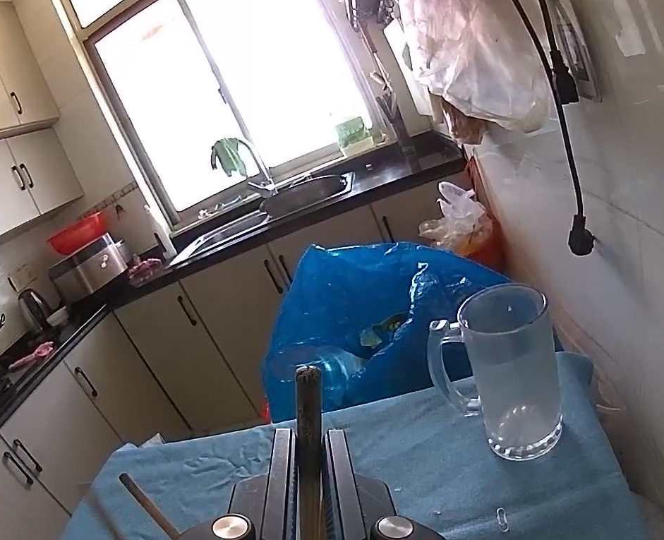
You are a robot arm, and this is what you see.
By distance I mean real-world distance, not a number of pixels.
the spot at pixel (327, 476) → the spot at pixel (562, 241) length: 0.7 m.
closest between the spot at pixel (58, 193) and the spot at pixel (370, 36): The spot at pixel (370, 36).
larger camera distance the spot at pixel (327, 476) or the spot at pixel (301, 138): The spot at pixel (301, 138).
